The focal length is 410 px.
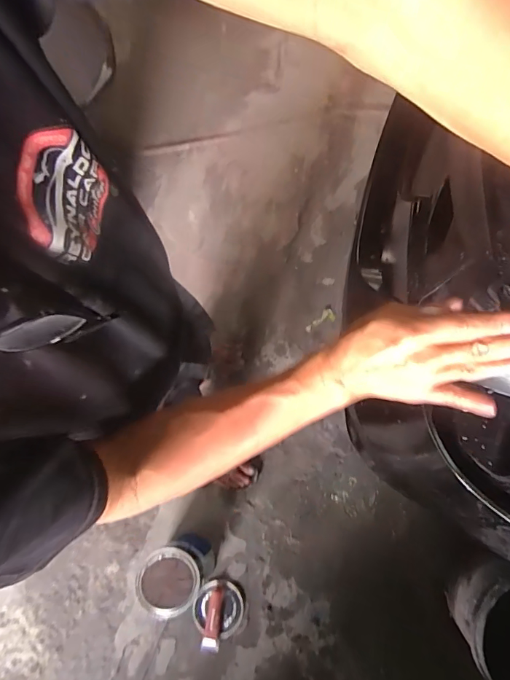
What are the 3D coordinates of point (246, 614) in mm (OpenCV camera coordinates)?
(-12, 795, 1130)

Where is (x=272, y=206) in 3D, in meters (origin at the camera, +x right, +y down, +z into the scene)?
(0.088, -0.472, 1.549)

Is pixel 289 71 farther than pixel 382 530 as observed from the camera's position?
Yes

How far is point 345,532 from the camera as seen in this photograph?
1.182 meters

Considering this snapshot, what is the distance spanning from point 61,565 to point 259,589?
58.3 cm

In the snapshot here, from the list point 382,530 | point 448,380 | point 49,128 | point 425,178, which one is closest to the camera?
point 49,128

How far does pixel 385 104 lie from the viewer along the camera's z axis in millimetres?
1639

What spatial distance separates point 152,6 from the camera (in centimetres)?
188.7

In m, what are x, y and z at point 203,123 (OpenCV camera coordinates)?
(-0.174, -0.871, 1.831)

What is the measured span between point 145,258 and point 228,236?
1.304 m

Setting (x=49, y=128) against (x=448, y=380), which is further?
(x=448, y=380)

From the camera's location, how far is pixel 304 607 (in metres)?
1.107

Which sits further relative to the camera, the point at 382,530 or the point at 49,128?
the point at 382,530

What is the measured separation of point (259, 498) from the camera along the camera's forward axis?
123.1 centimetres

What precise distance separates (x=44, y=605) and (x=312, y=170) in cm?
163.3

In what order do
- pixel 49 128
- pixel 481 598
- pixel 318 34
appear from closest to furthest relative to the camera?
1. pixel 318 34
2. pixel 49 128
3. pixel 481 598

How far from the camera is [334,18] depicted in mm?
206

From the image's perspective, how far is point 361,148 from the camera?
1.560 metres

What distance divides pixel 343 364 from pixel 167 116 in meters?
1.809

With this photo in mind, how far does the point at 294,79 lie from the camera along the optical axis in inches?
70.59

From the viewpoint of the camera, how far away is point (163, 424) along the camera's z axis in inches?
14.77

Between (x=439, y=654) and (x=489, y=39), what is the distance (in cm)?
135.3

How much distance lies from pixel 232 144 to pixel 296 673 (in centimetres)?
186.6
